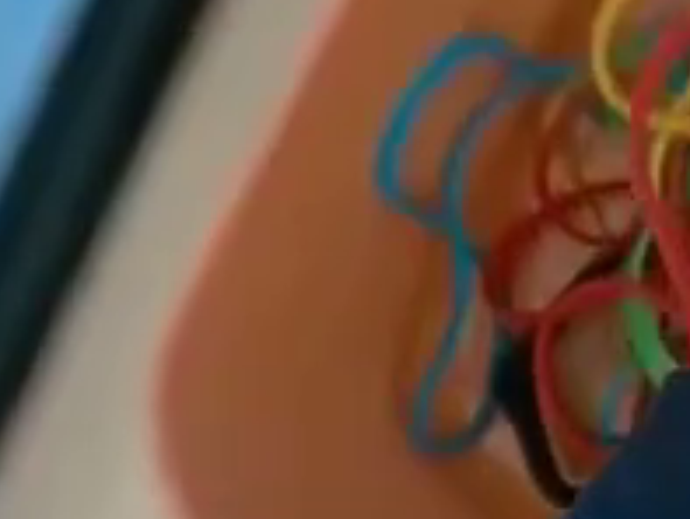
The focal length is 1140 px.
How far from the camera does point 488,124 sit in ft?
0.71

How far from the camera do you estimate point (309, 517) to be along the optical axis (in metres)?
0.20

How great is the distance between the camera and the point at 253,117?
0.893ft

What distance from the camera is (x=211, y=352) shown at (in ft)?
0.62

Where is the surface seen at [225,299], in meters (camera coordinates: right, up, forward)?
(-0.018, -0.006, 0.187)

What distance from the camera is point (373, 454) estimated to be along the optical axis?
21.8 cm

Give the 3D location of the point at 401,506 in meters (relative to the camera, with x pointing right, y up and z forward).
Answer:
(0.011, -0.045, 0.213)

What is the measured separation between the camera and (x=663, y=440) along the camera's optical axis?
0.09m

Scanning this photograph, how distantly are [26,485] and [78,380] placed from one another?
0.03 m

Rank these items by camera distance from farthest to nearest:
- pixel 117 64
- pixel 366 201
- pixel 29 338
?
pixel 29 338 > pixel 117 64 > pixel 366 201

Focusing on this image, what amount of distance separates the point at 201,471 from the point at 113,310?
10.9 cm

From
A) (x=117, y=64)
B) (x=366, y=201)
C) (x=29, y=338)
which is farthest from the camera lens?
(x=29, y=338)

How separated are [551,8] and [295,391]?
85 mm

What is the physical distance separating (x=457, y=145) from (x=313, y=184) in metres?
0.04

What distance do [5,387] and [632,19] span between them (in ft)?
0.59

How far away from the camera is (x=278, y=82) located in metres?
0.27

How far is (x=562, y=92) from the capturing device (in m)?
0.22

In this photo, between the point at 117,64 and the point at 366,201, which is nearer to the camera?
the point at 366,201

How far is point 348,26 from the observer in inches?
6.90

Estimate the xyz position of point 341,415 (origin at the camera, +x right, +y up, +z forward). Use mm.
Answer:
(0, -29, 214)

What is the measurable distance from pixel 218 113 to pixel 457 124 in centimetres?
8.3

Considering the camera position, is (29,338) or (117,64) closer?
(117,64)
